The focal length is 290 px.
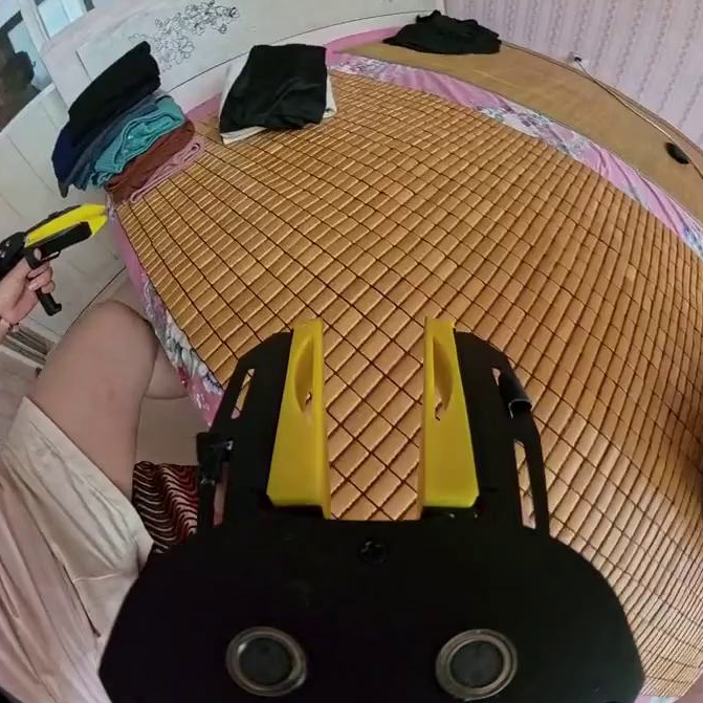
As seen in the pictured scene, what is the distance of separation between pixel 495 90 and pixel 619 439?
3.134 feet

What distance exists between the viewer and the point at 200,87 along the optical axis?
2.094 feet

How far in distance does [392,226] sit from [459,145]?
0.29 m

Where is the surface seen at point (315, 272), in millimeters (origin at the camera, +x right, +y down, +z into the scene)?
(-52, -111, 408)

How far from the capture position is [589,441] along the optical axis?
0.953ft

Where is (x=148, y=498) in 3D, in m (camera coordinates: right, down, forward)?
(-0.280, 0.205, 0.328)

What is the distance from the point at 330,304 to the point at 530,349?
0.27m

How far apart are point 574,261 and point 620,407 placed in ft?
0.80

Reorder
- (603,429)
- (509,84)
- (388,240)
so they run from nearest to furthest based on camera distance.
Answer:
1. (603,429)
2. (388,240)
3. (509,84)

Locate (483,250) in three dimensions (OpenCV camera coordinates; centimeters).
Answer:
(19.9, -15.0, 40.0)

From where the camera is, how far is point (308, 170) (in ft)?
1.62

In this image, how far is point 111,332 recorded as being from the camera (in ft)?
1.21

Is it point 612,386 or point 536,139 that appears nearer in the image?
point 612,386

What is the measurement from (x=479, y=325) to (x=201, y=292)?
1.331 ft

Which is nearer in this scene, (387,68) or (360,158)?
(360,158)

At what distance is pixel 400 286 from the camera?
0.39 metres

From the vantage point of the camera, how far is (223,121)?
525 mm

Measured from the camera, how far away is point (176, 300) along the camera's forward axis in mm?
421

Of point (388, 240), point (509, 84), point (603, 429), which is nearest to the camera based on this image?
point (603, 429)

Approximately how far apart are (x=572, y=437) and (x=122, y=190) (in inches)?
37.86

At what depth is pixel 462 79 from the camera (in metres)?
0.62

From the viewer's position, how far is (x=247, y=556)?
0.155 feet
